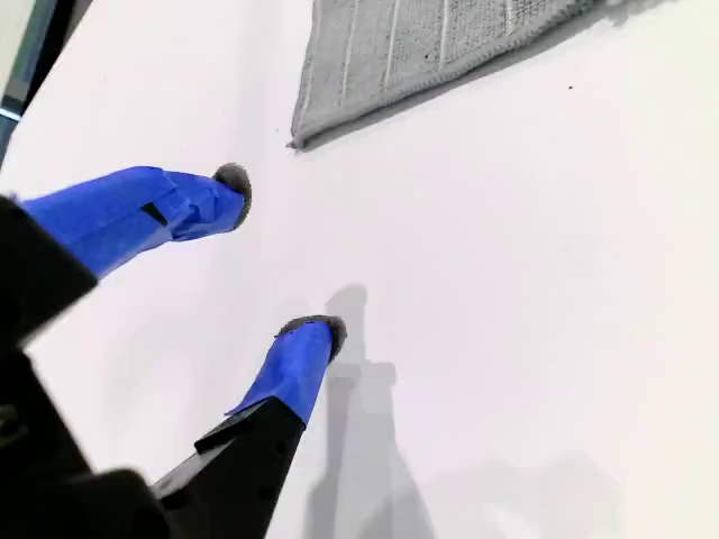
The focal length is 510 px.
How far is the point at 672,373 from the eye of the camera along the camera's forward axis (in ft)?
0.347

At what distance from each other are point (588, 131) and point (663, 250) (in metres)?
0.037

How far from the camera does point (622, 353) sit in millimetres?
112

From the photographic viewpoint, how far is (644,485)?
10.4 cm

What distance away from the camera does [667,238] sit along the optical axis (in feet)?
0.369

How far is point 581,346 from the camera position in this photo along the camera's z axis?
0.118 m

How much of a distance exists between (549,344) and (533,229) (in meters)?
0.030

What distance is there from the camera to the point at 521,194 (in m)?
0.138

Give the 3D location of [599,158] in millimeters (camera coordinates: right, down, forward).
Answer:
(59, -27, 127)

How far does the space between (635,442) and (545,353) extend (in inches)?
1.04

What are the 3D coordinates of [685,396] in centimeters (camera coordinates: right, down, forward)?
(6.5, 2.6, 10.3)

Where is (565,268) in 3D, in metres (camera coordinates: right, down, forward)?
(0.050, 0.000, 0.125)

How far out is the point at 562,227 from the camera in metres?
0.128

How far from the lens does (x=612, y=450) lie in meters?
0.109

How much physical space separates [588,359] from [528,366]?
0.046 ft

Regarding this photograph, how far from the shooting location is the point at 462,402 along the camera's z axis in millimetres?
135
